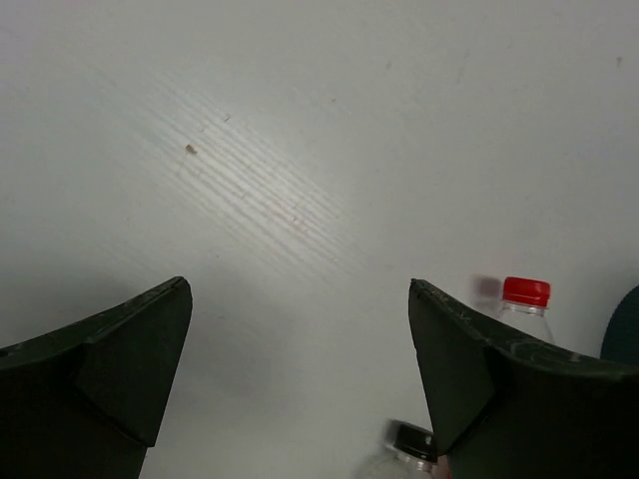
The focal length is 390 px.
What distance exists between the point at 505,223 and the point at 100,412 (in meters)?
0.32

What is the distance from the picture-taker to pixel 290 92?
25.2cm

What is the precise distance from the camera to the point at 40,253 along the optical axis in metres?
0.21

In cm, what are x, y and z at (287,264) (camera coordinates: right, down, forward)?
(-1.6, 1.4, 25.6)

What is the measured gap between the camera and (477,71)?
1.005 feet

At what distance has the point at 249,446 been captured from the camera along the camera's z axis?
251mm

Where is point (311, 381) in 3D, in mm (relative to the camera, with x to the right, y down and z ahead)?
(-1, 94, 265)

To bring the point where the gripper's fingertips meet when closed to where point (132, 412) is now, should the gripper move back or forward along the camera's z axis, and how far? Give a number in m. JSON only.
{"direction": "back", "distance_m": 0.047}

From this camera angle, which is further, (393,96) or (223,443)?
(393,96)

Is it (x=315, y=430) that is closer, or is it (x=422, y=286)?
(x=422, y=286)

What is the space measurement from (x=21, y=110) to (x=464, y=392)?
240 mm

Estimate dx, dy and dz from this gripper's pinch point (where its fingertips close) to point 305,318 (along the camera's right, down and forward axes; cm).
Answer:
(0.1, 3.4, 11.3)

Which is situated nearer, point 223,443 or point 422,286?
point 422,286

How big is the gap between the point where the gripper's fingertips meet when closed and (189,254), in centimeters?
10.8

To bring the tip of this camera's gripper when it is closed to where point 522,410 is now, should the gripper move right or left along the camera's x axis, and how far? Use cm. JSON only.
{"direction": "right", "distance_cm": 4.2}

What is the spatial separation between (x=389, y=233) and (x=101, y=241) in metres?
0.19

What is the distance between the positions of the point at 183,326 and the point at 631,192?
1.445 ft

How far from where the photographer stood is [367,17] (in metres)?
0.27

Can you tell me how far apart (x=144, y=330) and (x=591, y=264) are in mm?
401

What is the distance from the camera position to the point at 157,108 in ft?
0.73

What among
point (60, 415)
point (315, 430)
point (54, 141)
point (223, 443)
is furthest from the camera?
point (315, 430)

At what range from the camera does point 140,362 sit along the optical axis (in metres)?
0.11

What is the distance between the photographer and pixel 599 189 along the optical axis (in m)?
0.36

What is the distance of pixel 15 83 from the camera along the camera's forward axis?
0.654ft

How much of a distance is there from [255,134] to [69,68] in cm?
10.5

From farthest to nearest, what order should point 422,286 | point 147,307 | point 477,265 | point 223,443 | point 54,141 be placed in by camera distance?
1. point 477,265
2. point 223,443
3. point 54,141
4. point 422,286
5. point 147,307

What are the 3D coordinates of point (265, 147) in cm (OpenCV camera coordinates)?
(-3.0, -6.1, 24.8)
